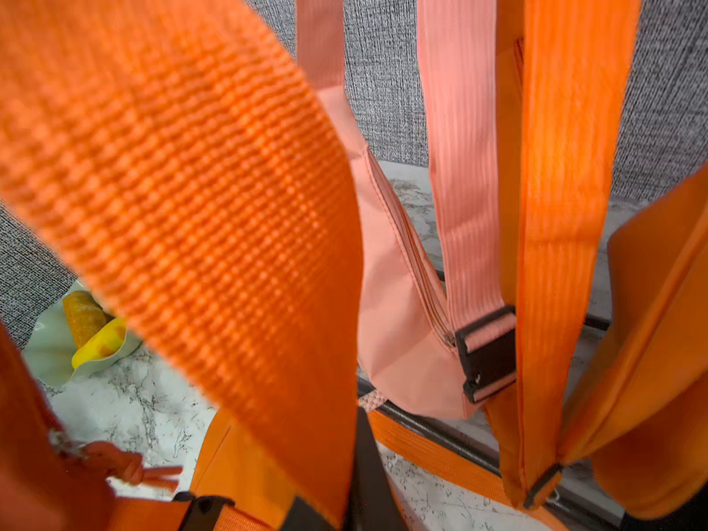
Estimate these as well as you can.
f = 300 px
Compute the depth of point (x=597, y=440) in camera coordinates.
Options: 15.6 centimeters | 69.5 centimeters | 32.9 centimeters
15.6 centimeters
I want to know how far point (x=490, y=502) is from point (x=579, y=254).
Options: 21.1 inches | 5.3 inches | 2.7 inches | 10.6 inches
10.6 inches
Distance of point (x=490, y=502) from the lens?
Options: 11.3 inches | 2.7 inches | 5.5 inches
11.3 inches
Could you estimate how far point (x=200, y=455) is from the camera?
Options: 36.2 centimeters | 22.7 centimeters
36.2 centimeters
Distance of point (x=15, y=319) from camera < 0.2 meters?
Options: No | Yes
No
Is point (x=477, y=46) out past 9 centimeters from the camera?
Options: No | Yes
Yes
